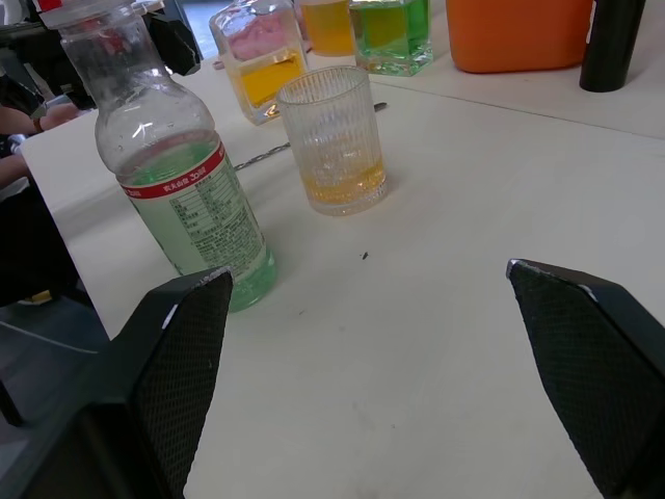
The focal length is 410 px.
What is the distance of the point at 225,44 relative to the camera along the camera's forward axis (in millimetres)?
468

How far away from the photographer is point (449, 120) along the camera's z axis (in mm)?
402

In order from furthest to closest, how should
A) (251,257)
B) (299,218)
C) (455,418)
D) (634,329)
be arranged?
(299,218), (251,257), (455,418), (634,329)

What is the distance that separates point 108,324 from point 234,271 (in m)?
0.101

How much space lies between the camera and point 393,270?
0.851 ft

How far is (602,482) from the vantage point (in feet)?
0.232

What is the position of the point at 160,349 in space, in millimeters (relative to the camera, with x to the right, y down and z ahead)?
(-27, 16, 64)

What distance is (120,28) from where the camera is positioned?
188 millimetres

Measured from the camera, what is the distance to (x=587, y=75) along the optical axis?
0.376 m

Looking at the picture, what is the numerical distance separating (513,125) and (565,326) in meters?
0.334

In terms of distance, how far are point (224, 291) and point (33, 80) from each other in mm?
229

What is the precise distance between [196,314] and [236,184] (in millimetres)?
173

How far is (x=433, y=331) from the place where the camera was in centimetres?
21.6

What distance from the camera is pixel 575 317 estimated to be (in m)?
0.076

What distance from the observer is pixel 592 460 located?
0.073 m

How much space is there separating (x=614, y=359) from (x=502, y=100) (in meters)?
0.401

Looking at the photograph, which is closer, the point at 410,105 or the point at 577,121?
the point at 577,121

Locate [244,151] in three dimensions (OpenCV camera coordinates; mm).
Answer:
(-94, -105, 445)

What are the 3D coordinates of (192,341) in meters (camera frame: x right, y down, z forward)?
(-0.026, 0.017, 0.076)

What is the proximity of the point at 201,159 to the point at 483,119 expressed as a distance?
28.5 cm

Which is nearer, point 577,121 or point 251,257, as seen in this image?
point 251,257

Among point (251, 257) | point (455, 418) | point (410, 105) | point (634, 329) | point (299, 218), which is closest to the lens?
point (634, 329)
